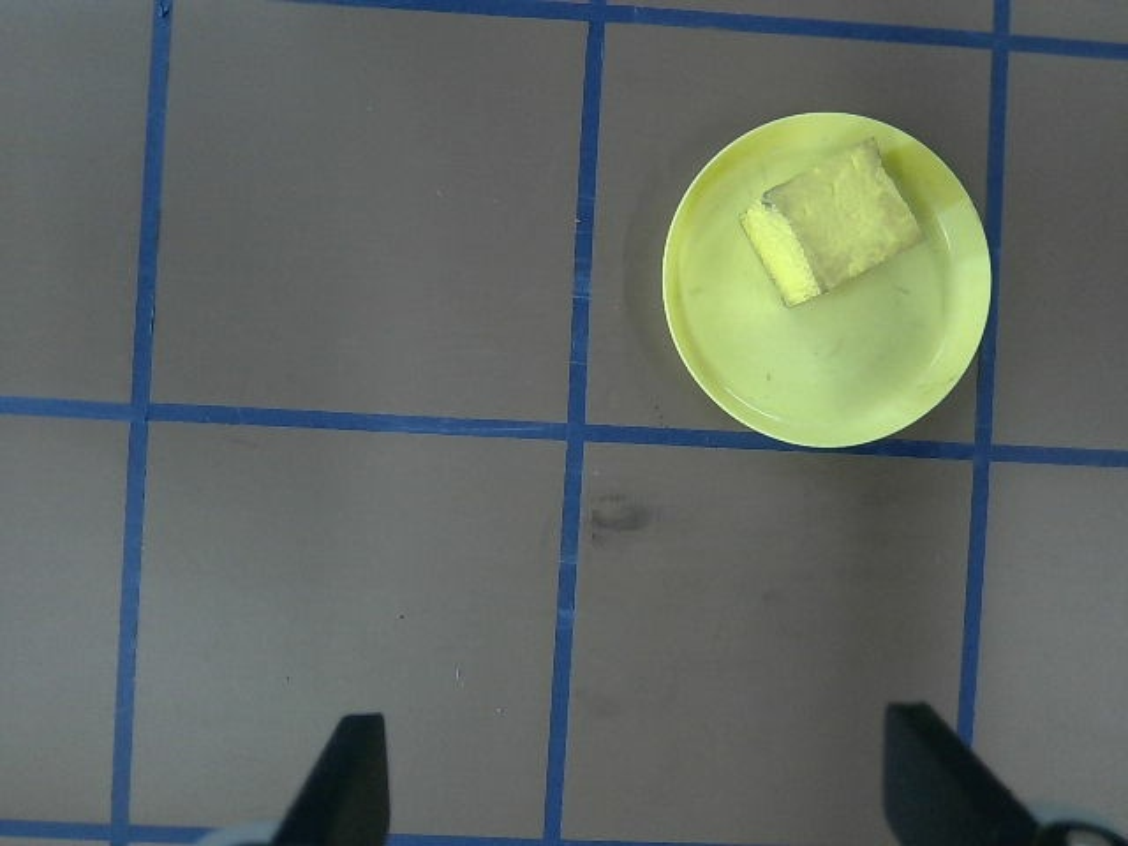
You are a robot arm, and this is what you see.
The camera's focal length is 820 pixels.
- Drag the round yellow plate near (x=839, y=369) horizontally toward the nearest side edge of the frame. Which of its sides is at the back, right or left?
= left
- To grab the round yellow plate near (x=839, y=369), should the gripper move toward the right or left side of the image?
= right
